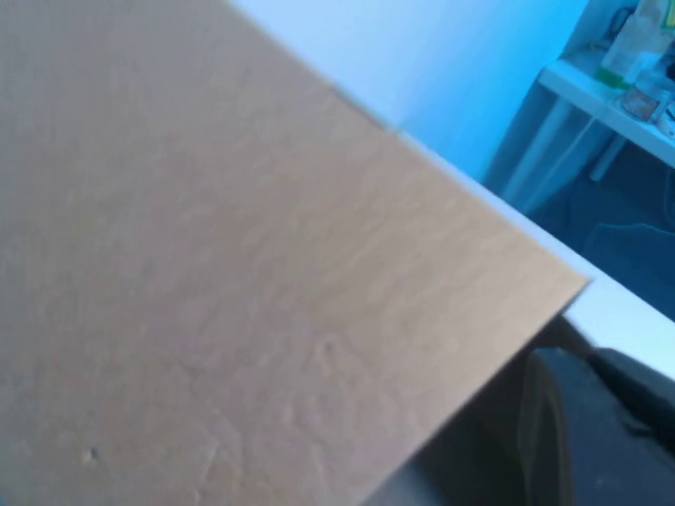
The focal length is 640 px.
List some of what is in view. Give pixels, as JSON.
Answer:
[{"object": "tan cardboard panel", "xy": [264, 264]}]

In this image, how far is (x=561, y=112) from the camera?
1361 millimetres

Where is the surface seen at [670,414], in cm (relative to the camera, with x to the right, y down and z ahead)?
(4.7, 2.1, 9.0)

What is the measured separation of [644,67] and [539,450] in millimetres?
1271

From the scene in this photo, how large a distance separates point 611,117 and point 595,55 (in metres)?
0.200

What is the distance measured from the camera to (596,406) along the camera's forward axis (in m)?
0.092

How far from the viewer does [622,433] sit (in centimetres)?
8.5

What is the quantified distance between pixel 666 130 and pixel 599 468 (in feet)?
4.030

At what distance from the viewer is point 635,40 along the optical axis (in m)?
1.154

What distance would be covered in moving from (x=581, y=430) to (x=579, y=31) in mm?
1267

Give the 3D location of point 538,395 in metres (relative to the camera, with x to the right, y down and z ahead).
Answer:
(0.035, 0.022, 0.107)

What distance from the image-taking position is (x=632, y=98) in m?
1.161

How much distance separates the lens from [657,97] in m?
1.142

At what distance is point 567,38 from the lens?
1177 millimetres

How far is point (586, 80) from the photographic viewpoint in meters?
1.199
